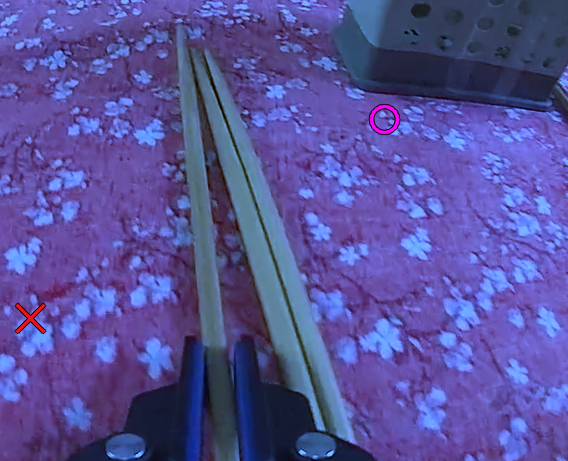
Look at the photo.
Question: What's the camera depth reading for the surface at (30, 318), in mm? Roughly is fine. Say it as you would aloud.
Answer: one hundred twenty-five millimetres

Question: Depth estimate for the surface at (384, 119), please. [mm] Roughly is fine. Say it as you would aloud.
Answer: two hundred nine millimetres

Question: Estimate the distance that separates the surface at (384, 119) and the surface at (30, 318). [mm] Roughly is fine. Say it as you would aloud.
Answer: one hundred sixty-three millimetres

